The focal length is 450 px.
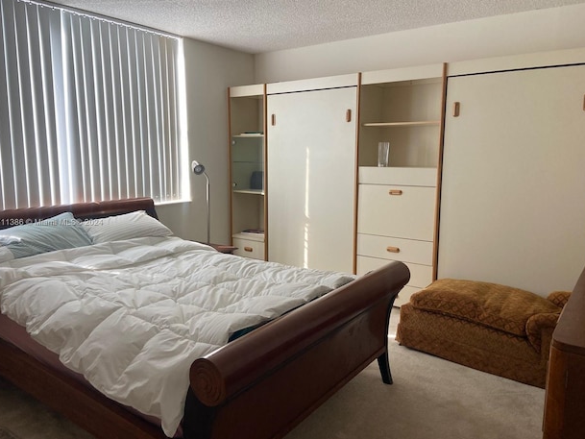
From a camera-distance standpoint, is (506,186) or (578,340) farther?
(506,186)

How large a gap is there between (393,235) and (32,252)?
2600mm

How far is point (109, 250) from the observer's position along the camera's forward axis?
2938 millimetres

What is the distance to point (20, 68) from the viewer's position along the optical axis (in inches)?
119

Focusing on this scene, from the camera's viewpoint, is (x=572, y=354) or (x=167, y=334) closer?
(x=572, y=354)

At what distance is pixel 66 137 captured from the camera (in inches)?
131

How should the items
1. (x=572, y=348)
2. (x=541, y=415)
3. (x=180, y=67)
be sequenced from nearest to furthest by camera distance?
(x=572, y=348) < (x=541, y=415) < (x=180, y=67)

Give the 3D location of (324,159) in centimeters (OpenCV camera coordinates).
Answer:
(28, -53, 405)

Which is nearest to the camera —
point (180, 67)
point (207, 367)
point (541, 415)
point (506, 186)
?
point (207, 367)

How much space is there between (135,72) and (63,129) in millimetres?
819

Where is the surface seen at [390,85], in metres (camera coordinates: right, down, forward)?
(0.88, -1.20, 4.05)

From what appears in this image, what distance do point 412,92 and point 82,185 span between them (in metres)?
2.84

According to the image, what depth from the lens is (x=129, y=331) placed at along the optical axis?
1745 millimetres

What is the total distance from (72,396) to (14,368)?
58 cm

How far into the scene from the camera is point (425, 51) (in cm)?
386

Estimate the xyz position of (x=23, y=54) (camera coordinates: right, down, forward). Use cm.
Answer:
(-182, -112, 303)

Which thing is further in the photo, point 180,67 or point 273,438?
point 180,67

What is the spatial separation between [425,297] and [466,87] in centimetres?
156

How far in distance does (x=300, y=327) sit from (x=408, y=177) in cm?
224

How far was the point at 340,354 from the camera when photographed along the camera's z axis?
2.16m

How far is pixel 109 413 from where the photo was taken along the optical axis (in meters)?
1.70

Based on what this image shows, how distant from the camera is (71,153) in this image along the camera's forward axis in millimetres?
3348

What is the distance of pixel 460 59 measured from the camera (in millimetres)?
3722
